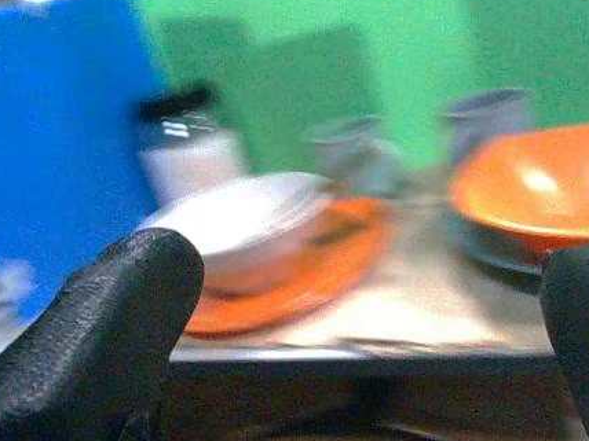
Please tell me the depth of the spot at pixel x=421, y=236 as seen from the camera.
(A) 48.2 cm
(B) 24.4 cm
(A)
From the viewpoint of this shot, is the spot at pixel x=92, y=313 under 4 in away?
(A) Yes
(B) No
(A)
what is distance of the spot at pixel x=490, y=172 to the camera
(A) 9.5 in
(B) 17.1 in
(B)
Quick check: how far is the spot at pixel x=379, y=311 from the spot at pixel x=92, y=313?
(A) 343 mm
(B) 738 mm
(A)
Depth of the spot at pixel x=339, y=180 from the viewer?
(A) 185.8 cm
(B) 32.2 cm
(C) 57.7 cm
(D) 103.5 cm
(C)
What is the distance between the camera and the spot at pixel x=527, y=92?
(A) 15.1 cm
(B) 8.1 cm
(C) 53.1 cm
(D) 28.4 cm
(C)
